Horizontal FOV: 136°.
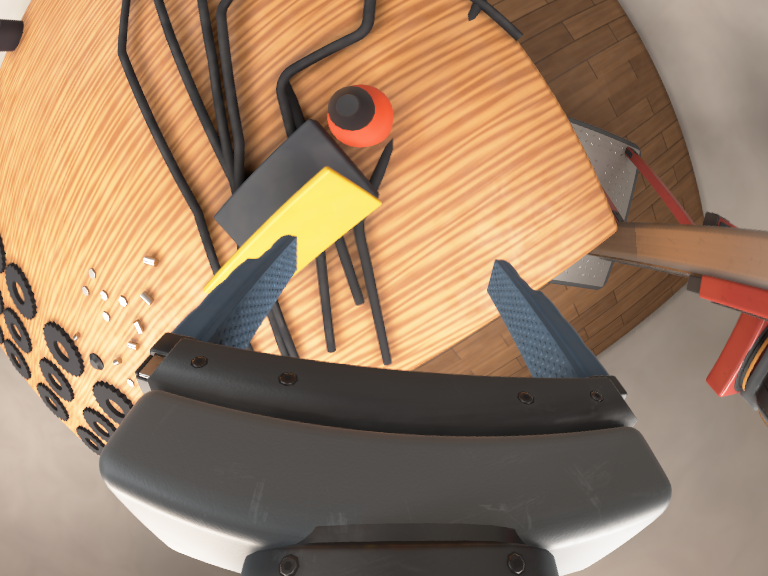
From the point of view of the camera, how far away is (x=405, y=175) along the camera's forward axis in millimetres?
423

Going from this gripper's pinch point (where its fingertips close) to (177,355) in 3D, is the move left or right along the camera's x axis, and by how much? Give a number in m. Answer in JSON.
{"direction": "left", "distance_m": 0.061}

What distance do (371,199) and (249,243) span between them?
15.0 cm

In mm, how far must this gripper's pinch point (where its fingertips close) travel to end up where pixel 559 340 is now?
116

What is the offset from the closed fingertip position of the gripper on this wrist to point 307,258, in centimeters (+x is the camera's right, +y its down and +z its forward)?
(-10.9, -2.3, 21.1)

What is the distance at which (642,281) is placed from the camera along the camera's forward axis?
1278 mm

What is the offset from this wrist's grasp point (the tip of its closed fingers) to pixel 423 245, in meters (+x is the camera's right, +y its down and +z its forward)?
(0.050, -0.046, 0.260)

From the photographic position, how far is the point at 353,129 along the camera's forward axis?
0.225 metres

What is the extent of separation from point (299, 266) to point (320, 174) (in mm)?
180

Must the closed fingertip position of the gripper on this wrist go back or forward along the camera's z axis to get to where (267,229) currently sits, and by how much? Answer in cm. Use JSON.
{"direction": "forward", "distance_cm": 8.8}

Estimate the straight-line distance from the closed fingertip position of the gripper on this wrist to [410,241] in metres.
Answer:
0.265

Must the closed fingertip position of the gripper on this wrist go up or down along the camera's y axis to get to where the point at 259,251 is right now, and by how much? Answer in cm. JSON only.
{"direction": "up", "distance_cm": 2.3}

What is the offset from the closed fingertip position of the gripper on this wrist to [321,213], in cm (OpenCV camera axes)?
(-7.4, -6.3, 12.4)

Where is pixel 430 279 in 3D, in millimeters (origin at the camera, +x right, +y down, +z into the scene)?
(71, -13, 491)

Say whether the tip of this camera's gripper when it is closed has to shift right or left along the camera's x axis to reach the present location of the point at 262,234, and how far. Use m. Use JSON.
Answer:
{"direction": "left", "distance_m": 0.126}

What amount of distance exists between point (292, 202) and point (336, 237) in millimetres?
132

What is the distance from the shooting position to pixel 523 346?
0.147 metres

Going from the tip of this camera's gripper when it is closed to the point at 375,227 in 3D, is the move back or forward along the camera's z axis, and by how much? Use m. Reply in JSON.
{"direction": "forward", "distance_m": 0.250}

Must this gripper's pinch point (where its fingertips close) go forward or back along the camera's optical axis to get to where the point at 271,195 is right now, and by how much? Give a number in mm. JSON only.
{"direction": "forward", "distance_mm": 193}

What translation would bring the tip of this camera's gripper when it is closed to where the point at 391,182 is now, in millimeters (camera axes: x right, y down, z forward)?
(3, -129, 221)
